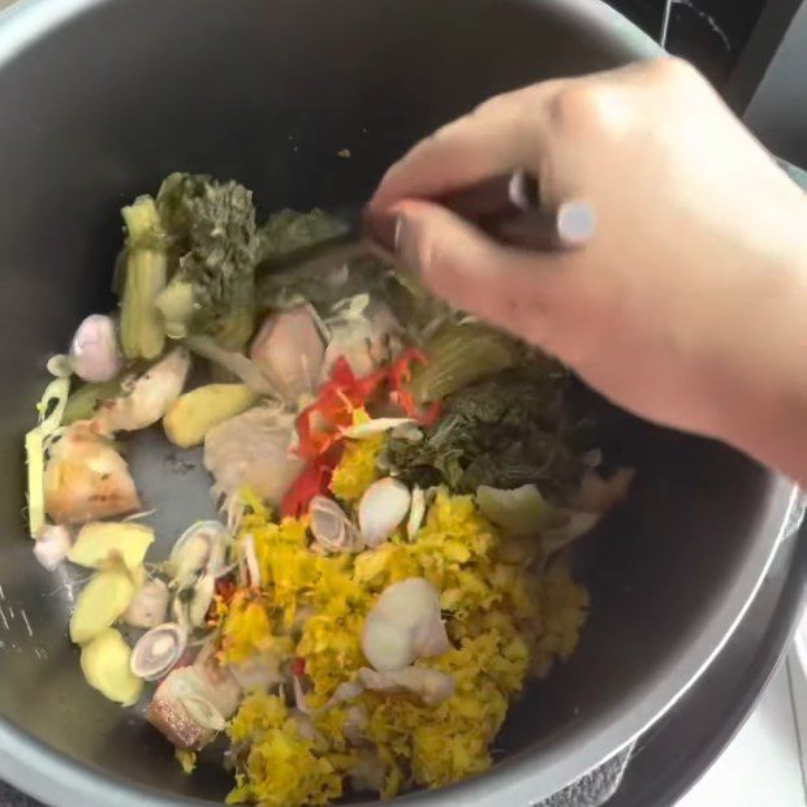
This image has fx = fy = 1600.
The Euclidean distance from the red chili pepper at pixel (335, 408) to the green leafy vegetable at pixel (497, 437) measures 0.065 meters.
